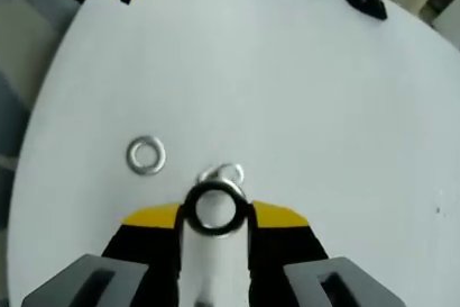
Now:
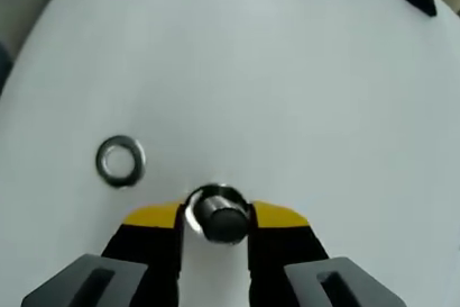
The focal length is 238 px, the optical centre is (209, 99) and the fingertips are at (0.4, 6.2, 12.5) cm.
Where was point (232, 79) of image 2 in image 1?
[222, 89]
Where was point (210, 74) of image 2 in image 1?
[205, 87]
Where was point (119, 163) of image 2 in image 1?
[145, 157]
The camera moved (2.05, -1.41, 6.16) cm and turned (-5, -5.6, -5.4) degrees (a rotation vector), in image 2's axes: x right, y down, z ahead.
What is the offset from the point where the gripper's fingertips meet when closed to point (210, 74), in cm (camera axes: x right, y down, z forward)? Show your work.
In image 1: (205, 87)
Lens distortion: small
With the camera's turn undone = (205, 87) rotated by (5, 5.6, 5.4) degrees = (230, 67)
Shift in x = 230 − 210 = 20 px
Pixels from centre = 230 − 209 = 21 px
Depth = (focal length × move right − pixels from centre × move ahead) / shift = (238 × 2.05 − 21 × 6.16) / 20 = (487.9 − 129.36) / 20 = 358.54 / 20 = 17.9 cm
Right of the camera = (x − centre x) × depth / focal length = (210 − 209) × 17.9 / 238 = 0.1 cm
Down from the camera = (y − centre y) × depth / focal length = (74 − 99) × 17.9 / 238 = -1.9 cm
From the fingertips = (right, down, depth) − fingertips = (0.1, -1.9, 17.9) − (0.4, 6.2, 12.5) = (-0.3, -8.1, 5.4) cm
Is that point where the fingertips would close? no
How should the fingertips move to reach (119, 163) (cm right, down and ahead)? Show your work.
In image 1: (145, 157)
Lens distortion: too large to triangulate
Depth by eye ≈ 14.8 cm
Right of the camera ≈ -6.1 cm
Down from the camera ≈ 4.3 cm
From the fingertips = (right, down, depth) − fingertips = (-6.1, 4.3, 14.8) − (0.4, 6.2, 12.5) = (-6.5, -1.9, 2.3) cm
Is that point where the fingertips would close? no
